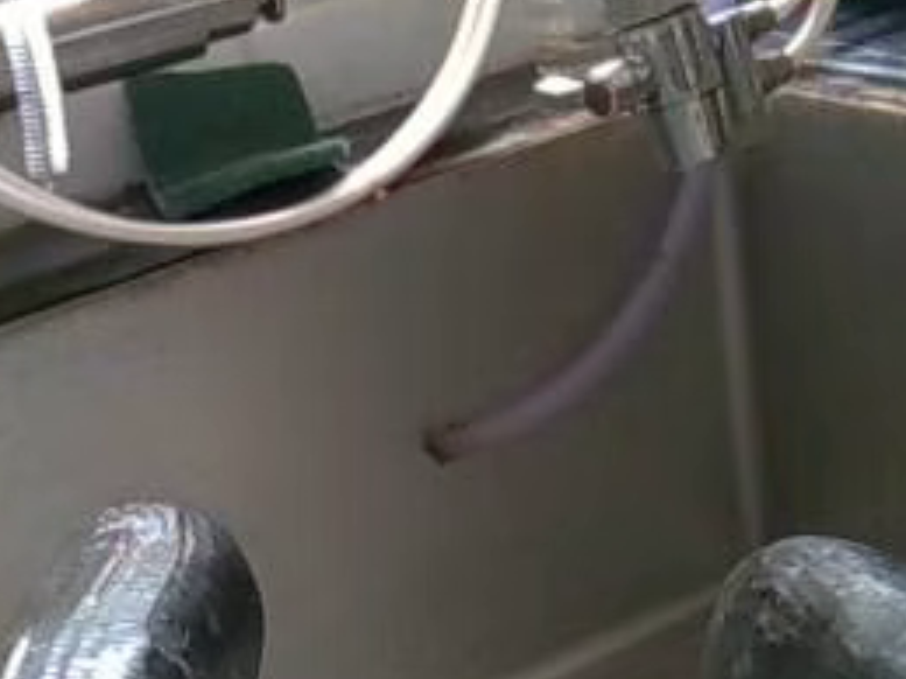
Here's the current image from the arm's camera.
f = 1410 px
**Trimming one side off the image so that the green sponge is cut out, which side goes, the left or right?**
Left.

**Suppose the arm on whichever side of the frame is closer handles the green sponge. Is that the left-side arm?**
Yes.

